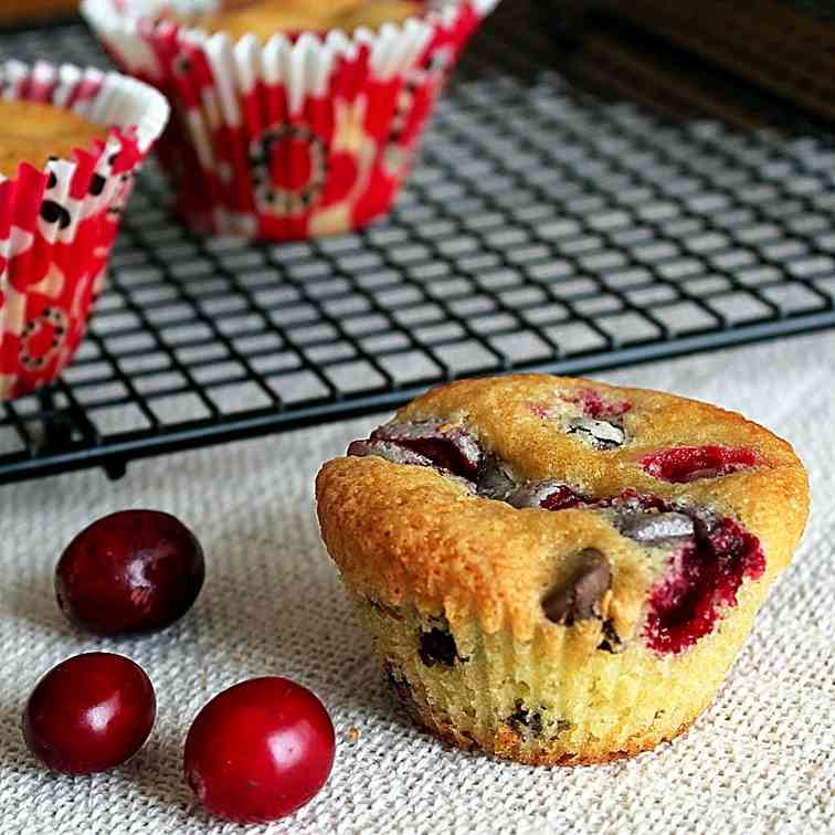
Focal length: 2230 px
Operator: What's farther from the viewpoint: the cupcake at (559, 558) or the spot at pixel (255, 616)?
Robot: spot at pixel (255, 616)
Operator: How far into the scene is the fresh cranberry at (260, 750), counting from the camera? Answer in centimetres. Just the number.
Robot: 27.4
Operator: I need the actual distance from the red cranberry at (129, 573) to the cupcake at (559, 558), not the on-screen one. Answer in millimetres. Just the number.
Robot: 65
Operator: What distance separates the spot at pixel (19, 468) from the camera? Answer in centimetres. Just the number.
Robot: 33.3
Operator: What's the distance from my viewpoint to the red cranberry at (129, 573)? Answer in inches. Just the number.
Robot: 12.2
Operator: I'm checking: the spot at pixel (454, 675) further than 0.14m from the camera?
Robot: yes
